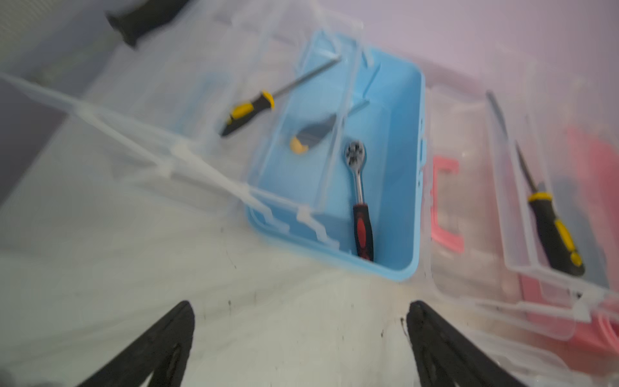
Query: From this vantage point, how far off is the open blue box near (x=395, y=173)? Answer in a sentence.
Result: The z-distance from the camera to the open blue box near (x=395, y=173) is 27.2 cm.
Query: Is the gripper to the left of the open blue box near (x=395, y=173) in the image?
Result: Yes.
